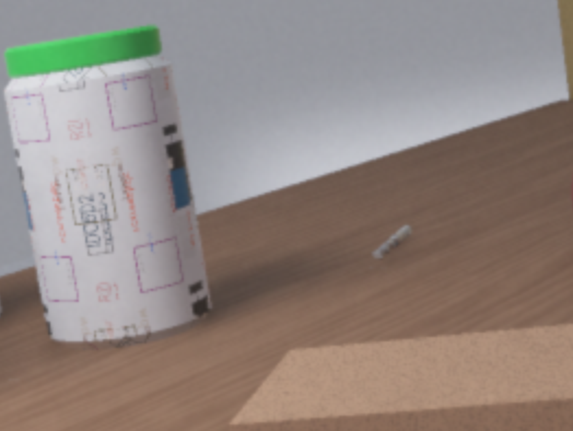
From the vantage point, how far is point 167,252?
704mm

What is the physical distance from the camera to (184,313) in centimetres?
71.1

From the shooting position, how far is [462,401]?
0.421m

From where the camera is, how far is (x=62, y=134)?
2.253ft

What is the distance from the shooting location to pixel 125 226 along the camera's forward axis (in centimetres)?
69.3

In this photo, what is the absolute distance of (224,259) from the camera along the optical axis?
918 mm
